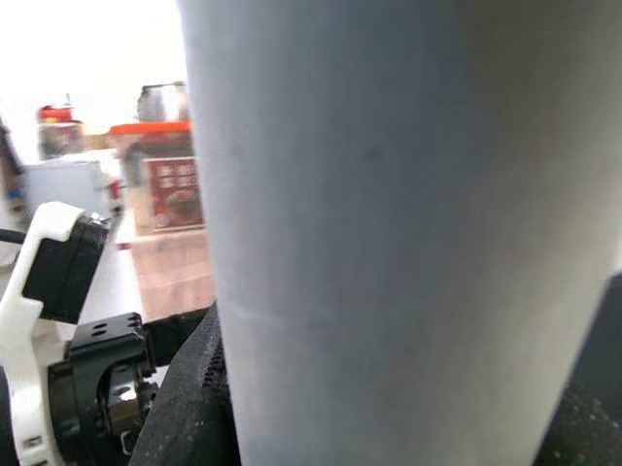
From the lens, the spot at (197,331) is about 8 centimeters away.
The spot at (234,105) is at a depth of 5 centimeters.
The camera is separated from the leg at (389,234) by 5 centimeters.
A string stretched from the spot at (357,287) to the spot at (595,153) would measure 3 centimeters.
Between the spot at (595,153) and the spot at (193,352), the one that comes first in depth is the spot at (595,153).
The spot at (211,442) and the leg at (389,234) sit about 4 centimeters from each other.
